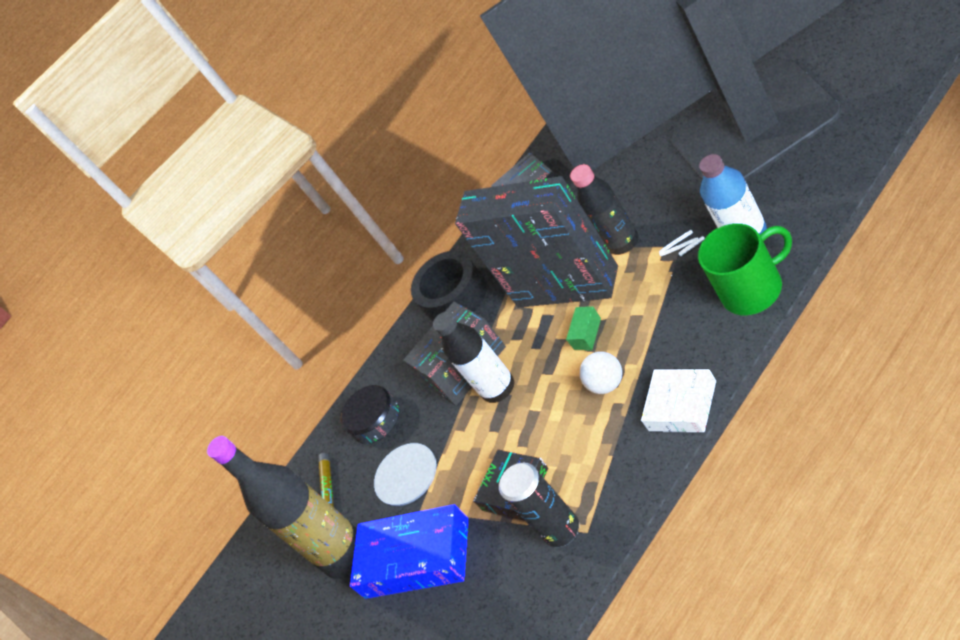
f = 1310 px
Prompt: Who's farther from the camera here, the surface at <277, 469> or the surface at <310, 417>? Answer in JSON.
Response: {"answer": "surface at <310, 417>"}

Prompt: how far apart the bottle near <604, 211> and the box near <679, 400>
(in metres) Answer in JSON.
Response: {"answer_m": 0.32}

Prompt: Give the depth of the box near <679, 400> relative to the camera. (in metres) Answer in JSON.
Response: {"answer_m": 1.68}

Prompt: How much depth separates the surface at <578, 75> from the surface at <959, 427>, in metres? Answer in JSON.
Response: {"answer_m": 0.66}

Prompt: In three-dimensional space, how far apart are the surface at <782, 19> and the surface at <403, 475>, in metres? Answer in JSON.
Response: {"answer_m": 0.83}

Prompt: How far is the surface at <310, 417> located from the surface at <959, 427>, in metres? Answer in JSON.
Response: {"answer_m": 1.54}

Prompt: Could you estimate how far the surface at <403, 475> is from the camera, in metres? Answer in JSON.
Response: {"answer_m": 1.86}

